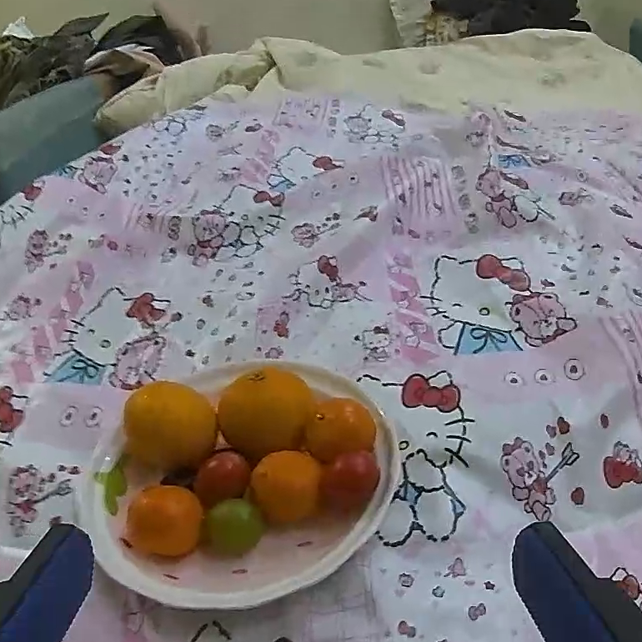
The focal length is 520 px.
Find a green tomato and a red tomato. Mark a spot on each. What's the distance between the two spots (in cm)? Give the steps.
Green tomato: pixel (233, 526), depth ≈ 27.3 cm
Red tomato: pixel (223, 476), depth ≈ 28.8 cm
Offset across the image ≈ 2.6 cm
Depth offset = 28.8 − 27.3 = 1.5 cm
Straight-line distance = √(offset across the image² + depth offset²) = √(2.6² + 1.5²) = 3.0 cm
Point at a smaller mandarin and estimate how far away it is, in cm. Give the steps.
Location: (342, 430)
Edge pixels: (304, 431), (376, 431)
Size in pixels = 376 − 304 = 72 px
Real size ≈ 4.2 cm
Depth = focal length × real size / size in pixels = 520 × 4.2 / 72 = 30.3 cm
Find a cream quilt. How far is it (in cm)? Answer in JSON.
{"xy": [490, 70], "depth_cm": 99.4}
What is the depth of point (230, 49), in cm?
133.4
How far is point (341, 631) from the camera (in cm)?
23.0
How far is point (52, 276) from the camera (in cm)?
48.7
